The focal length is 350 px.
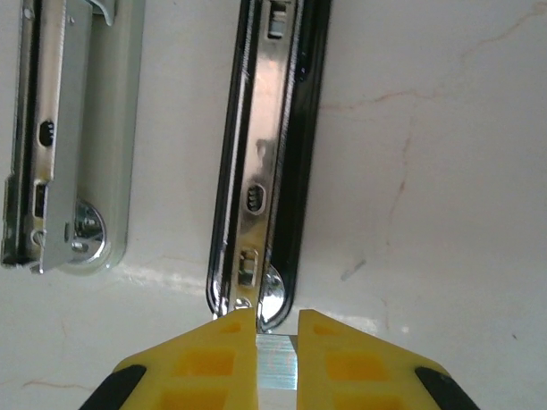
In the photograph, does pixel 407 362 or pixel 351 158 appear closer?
pixel 407 362

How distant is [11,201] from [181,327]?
8.3 centimetres

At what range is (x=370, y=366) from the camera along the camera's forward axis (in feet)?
0.230

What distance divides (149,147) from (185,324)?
3.08 inches

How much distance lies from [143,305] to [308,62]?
0.122 meters

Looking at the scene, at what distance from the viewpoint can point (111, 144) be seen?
13.9cm

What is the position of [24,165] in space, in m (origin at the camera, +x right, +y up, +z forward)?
(-0.084, 0.013, 0.118)

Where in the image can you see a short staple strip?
[276,364]

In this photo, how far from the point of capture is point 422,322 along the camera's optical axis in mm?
143

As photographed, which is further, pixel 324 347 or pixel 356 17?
pixel 356 17

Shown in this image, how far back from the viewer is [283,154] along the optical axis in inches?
4.42

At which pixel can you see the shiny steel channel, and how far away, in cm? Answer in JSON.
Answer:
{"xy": [268, 150], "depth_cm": 11.0}

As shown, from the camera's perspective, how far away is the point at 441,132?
0.130 m

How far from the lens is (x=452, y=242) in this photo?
0.447 feet

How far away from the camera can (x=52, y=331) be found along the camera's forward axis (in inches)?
6.46

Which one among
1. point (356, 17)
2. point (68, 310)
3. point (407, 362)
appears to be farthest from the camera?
point (68, 310)

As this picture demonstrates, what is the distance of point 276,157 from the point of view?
111 millimetres

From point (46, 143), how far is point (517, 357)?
19.6 cm

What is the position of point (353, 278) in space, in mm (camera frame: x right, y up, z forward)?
(33, -30, 143)
